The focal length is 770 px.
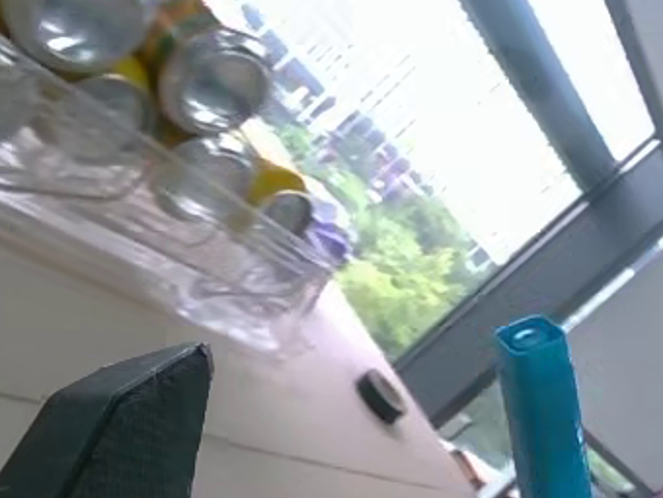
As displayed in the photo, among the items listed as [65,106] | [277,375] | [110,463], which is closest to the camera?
[110,463]

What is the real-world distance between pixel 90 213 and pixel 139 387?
0.302m

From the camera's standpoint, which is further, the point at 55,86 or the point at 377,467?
the point at 377,467

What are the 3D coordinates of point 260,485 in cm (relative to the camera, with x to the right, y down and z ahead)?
(-3.5, 11.7, 37.8)

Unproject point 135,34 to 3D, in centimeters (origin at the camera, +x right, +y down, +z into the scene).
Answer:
(-7.8, -8.7, 33.3)

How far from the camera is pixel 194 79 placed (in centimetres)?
36.5

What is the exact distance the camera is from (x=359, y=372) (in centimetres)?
70.3

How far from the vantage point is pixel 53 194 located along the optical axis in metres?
0.348

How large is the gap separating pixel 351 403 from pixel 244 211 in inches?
9.50

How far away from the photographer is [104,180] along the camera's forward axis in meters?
0.355

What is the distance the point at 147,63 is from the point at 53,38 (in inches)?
1.86

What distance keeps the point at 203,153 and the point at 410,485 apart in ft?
0.996

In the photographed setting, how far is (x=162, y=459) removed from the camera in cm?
8.6

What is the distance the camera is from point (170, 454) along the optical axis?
89 millimetres

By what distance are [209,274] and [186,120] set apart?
10.2cm

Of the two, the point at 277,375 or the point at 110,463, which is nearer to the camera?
the point at 110,463

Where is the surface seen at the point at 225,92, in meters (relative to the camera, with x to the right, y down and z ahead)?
(-0.050, -0.074, 0.388)

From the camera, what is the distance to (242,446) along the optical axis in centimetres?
39.7

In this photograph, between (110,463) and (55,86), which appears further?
(55,86)

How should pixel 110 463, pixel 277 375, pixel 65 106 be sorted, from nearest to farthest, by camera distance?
pixel 110 463, pixel 65 106, pixel 277 375

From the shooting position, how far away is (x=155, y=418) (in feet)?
0.275

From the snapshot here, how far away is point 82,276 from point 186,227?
0.056 meters

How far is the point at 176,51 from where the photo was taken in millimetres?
358
